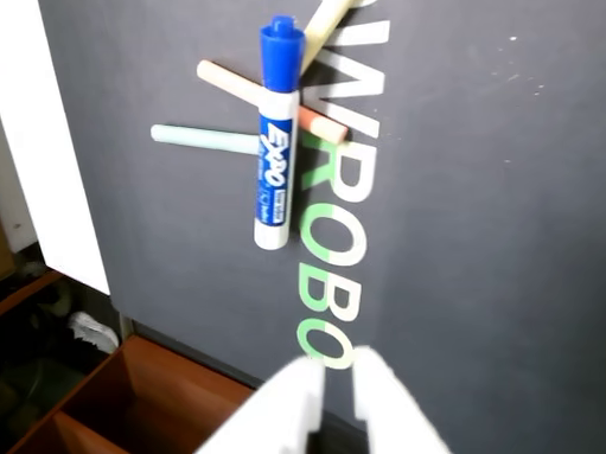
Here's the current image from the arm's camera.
1. How wide does the blue marker at (284, 39) measure?
1.6 cm
2. the depth at the blue marker at (284, 39)?
15.6 cm
